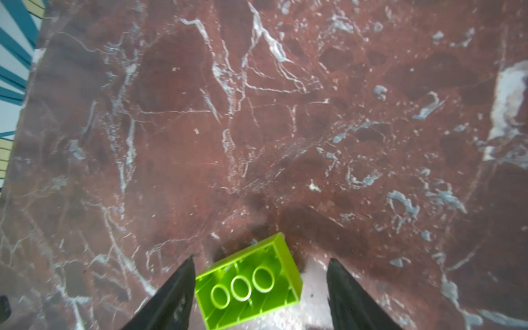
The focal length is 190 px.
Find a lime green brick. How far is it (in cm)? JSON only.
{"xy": [252, 283], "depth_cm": 11.3}
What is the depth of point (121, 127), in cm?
18.5
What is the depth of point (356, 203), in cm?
11.3
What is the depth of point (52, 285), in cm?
21.0
